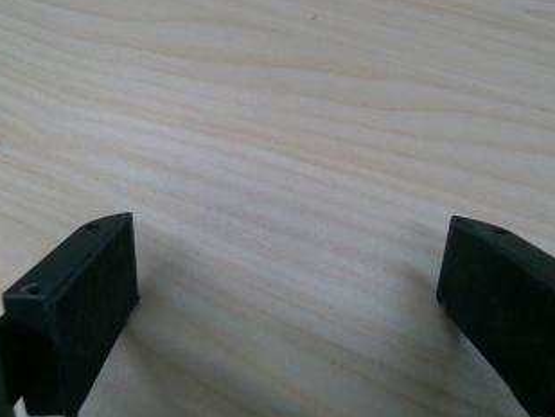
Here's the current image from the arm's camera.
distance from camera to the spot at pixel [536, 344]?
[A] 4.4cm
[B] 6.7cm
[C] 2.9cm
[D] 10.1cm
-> B
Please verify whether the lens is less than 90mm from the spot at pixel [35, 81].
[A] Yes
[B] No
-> B
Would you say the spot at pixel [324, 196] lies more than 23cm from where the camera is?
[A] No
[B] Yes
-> A
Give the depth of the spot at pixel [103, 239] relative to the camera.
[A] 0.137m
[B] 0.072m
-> B
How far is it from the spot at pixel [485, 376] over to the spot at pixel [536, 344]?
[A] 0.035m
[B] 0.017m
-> A
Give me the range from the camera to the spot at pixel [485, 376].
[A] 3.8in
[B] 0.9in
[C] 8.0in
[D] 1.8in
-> A
